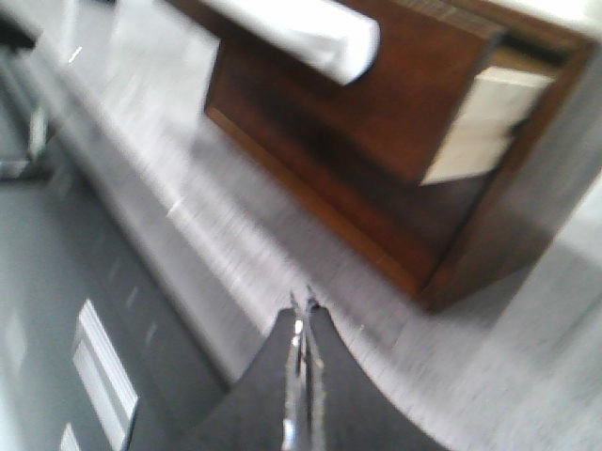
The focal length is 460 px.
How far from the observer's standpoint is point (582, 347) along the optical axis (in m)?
0.39

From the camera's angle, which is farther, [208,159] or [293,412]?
[208,159]

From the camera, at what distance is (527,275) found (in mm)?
472

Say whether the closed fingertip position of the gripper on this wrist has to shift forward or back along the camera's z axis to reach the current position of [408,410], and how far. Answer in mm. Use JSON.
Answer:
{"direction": "forward", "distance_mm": 146}

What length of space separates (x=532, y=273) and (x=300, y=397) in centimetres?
45.5

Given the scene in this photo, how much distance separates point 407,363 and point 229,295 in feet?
0.41

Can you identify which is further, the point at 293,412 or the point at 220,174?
the point at 220,174

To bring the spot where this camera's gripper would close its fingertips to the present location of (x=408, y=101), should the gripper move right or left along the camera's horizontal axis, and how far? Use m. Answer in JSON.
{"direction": "right", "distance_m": 0.053}

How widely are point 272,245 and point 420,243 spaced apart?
11.6 cm

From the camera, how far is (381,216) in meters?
0.37

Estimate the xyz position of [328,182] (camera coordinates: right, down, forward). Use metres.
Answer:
(0.021, -0.029, 0.403)

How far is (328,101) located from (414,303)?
174 millimetres

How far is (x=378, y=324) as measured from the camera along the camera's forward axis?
12.77 inches

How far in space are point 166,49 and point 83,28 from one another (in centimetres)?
12.3

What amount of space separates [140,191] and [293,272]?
161 mm

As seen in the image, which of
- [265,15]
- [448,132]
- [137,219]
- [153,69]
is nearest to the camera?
[448,132]

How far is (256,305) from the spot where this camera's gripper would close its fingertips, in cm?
19.2

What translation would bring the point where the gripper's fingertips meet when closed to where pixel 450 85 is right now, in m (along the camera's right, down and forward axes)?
(0.069, -0.094, 0.105)

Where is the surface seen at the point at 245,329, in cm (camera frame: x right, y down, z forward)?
(-3.9, 7.5, 30.4)

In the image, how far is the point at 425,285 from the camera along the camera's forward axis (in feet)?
1.15

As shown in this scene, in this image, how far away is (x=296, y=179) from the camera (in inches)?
16.93

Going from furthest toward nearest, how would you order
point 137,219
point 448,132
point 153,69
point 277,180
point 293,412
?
point 153,69 > point 277,180 > point 137,219 > point 448,132 > point 293,412

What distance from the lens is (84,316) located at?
1.866 feet

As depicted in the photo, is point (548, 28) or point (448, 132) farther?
point (548, 28)

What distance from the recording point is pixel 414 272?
355 millimetres

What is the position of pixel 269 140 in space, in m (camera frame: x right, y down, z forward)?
(-0.035, -0.074, 0.454)

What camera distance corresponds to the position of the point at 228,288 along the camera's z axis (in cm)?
31.5
